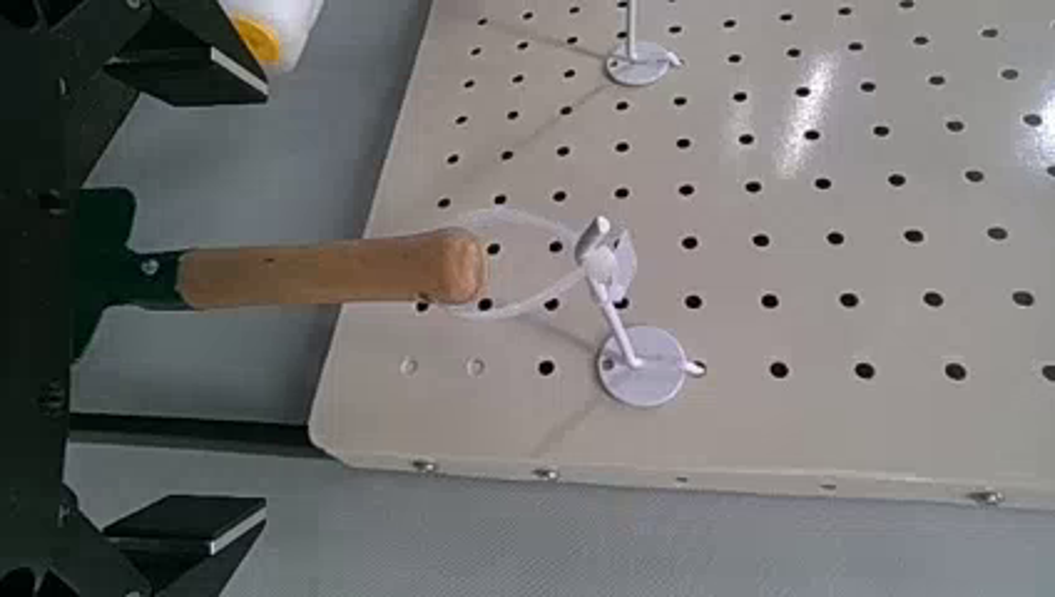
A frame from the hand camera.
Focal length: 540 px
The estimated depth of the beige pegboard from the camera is 22 centimeters.
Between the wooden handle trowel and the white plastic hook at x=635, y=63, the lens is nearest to the wooden handle trowel.
